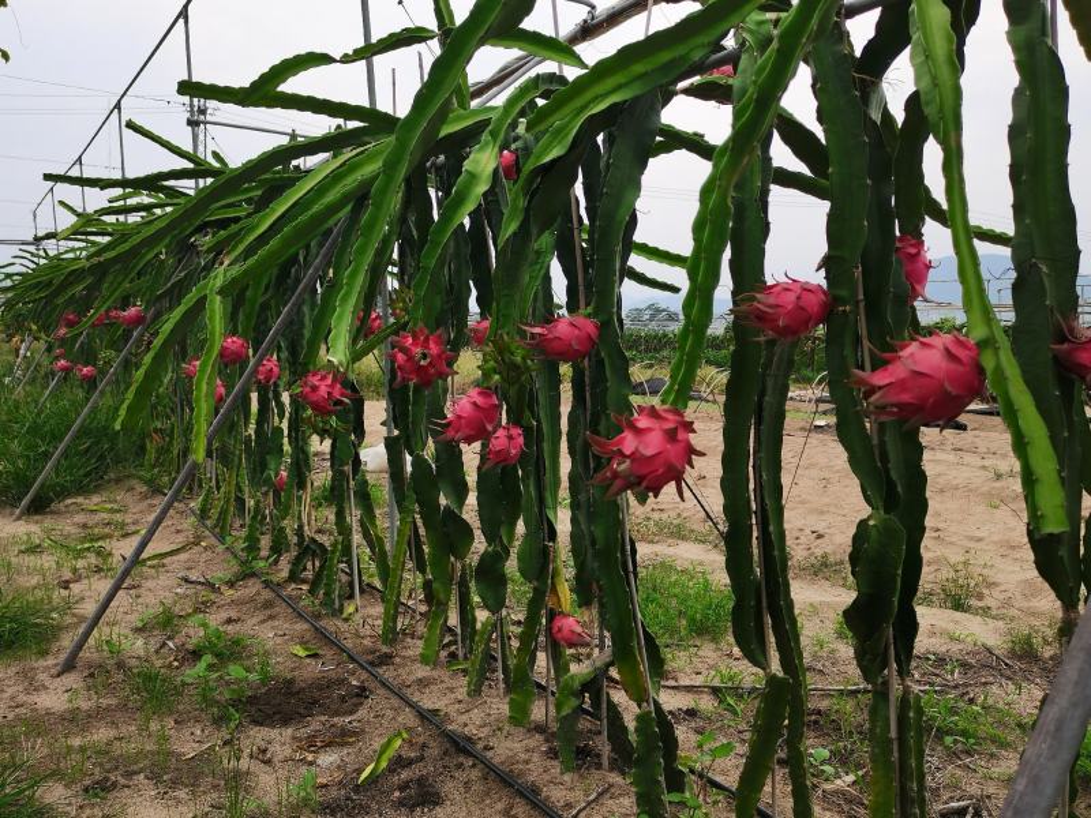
- the red dragon fruit at pixel (925, 381) depth from viewpoint: 1196 millimetres
- the surface at (968, 367) camera distance: 1192 millimetres
- the surface at (1090, 11) depth from viewpoint: 1337 millimetres
- the surface at (941, 378) depth (from camera): 1193 millimetres
- the surface at (1022, 147) z distance from camera: 1301 millimetres
